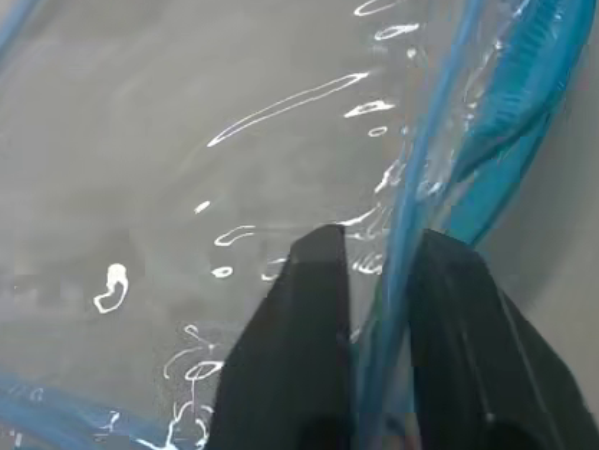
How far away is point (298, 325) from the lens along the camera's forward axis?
0.219ft

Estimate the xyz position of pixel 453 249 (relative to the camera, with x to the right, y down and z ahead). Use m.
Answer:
(0.022, 0.003, 0.079)

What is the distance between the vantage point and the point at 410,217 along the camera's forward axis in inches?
3.42

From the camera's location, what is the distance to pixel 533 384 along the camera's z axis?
0.197ft

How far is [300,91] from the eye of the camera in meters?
0.147

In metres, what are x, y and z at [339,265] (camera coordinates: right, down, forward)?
(0.005, 0.005, 0.074)

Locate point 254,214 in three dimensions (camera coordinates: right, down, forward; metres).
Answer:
(-0.010, -0.002, 0.136)

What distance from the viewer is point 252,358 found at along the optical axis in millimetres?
65

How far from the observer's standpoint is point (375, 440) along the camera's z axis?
0.088m

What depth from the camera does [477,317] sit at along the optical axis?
0.067m

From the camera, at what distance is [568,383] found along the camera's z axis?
0.063 metres

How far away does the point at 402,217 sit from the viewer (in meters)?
0.086
